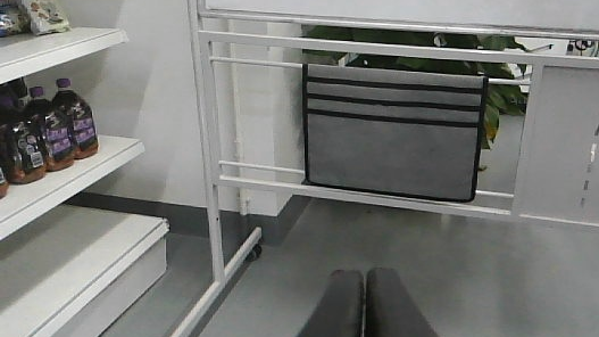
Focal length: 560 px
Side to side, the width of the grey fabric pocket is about 0.4 m.
